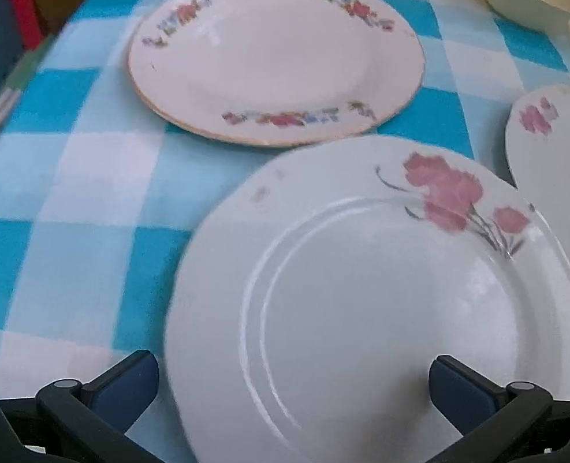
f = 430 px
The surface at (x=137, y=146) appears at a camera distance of 21 centimeters.
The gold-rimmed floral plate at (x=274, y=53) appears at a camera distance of 24 centimeters.
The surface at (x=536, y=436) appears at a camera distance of 8 centimeters.
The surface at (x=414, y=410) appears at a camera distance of 15 centimeters.
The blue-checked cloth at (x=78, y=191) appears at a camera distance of 20 centimeters.
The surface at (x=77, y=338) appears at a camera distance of 16 centimeters.
